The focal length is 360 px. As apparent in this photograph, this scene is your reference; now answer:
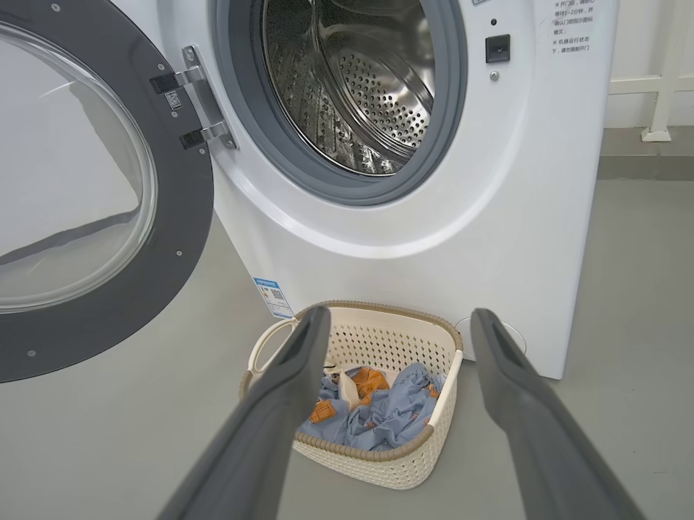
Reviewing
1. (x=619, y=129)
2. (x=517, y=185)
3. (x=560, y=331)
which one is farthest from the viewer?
(x=619, y=129)

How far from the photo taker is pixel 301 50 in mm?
572

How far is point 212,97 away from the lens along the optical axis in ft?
1.642

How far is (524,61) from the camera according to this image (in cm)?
28.9

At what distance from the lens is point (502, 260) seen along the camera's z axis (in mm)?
405

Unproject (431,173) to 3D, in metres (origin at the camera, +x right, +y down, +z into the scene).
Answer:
(0.098, -0.102, 0.412)

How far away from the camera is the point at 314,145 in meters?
0.554

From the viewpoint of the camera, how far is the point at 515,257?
0.394 meters

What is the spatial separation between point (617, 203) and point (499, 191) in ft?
2.316

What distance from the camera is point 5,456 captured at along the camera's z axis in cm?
66.7

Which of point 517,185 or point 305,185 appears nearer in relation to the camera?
point 517,185

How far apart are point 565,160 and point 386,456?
331 millimetres

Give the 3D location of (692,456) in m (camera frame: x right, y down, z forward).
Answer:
(0.406, 0.235, 0.370)

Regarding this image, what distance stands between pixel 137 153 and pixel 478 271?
436mm

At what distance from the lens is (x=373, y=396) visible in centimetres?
52.0

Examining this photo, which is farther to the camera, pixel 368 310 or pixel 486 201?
pixel 368 310

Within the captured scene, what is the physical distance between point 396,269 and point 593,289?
0.405 m

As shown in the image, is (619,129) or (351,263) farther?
(619,129)

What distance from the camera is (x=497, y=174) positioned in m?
0.359

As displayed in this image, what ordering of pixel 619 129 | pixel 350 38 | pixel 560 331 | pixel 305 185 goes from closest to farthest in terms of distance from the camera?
pixel 560 331 < pixel 305 185 < pixel 350 38 < pixel 619 129

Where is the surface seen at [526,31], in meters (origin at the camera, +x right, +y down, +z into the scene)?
(0.146, -0.188, 0.274)

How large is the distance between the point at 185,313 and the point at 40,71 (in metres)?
0.614

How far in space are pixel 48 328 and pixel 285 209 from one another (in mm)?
321
